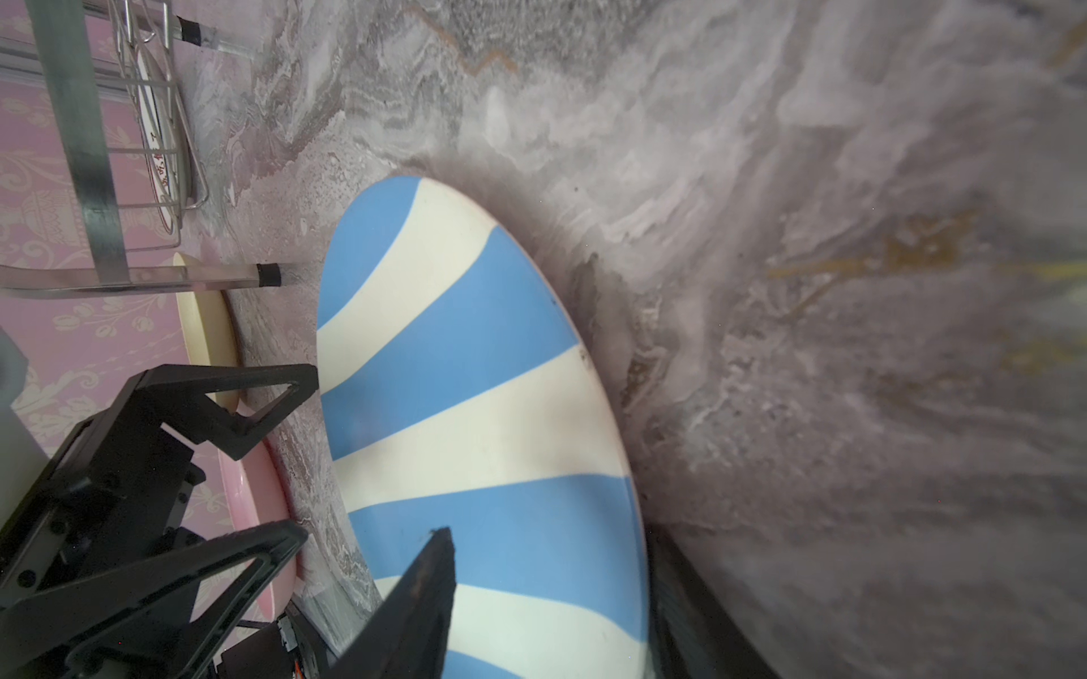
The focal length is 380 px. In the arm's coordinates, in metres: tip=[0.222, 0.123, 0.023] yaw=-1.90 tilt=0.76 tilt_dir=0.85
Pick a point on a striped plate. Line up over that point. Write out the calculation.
Striped plate: at (470, 411)
Where the gripper would land: (574, 526)
Error right in the picture ≈ -0.045 m
Error up in the picture ≈ 0.018 m
Picture right, in the arm's axes = (cos(yaw), sin(yaw)) = (cos(-1.90), sin(-1.90)) = (-0.323, -0.946)
Picture up, in the arm's axes = (-sin(yaw), cos(yaw)) = (0.946, -0.323)
Move = error right · picture right + error up · picture up = -0.045 · (-0.323, -0.946) + 0.018 · (0.946, -0.323) = (0.032, 0.037) m
New position = tip + move = (0.222, 0.123) + (0.032, 0.037) = (0.254, 0.160) m
Length of the move = √(0.032² + 0.037²) = 0.049 m
Lined up to begin with (within 0.02 m)? 0.049 ≥ 0.02, so no
